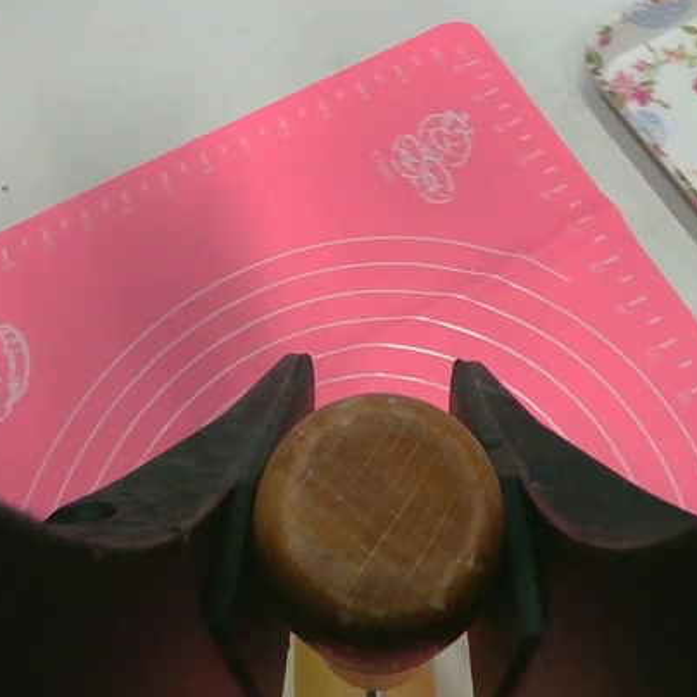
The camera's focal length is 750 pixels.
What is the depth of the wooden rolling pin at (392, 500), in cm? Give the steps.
Real span ≈ 3.0 cm
Edge pixels: (310, 645), (444, 410)
Span in the image = √((444 - 310)² + (645 - 410)²) = 271 px
Distance from the camera = focal length × real span / span in the image = 750 × 3.0 / 271 = 8.3 cm
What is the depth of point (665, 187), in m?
0.300
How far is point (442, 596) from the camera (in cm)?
7.9
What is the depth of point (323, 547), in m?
0.080
